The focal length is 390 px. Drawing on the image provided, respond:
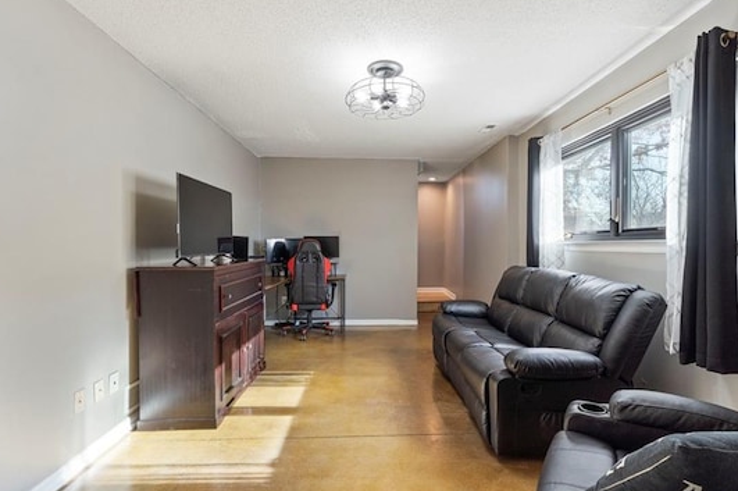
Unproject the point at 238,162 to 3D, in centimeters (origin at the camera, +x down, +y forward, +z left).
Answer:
(-103, 491, 159)

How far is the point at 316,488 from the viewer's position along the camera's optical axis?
6.48ft

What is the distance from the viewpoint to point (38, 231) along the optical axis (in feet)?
6.25

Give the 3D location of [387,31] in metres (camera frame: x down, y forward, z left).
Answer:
(-1.25, 2.28, -0.11)

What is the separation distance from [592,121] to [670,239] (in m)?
1.39

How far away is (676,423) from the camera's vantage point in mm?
1378

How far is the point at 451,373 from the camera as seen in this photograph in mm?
3236

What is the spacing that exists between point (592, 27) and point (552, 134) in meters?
1.49

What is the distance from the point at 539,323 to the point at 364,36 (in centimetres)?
233

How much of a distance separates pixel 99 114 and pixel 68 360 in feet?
4.49

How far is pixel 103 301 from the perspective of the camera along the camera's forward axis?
2.37 meters

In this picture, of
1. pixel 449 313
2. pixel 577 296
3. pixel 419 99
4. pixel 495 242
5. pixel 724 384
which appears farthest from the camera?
pixel 495 242

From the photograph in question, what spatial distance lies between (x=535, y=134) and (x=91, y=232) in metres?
4.00

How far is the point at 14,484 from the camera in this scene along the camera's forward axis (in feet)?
5.88

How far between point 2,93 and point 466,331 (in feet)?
10.2

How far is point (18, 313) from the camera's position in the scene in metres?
1.80

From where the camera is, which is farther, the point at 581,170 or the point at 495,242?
the point at 495,242

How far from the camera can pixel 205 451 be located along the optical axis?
2.37 metres

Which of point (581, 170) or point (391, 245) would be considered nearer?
point (581, 170)

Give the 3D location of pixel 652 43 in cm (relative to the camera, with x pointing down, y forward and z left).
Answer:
(-127, 238, -178)

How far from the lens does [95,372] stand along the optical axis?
230 cm

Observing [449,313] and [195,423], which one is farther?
[449,313]

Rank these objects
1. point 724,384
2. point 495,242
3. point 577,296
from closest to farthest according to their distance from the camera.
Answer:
point 724,384
point 577,296
point 495,242
